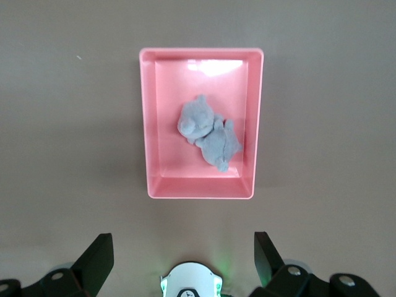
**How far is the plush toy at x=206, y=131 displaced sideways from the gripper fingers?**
3.0 centimeters to the right, roughly.

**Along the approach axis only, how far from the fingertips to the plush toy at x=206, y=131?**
The plush toy at x=206, y=131: 39.3 centimeters.

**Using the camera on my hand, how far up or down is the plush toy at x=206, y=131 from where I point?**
Target offset 5.4 centimeters up.

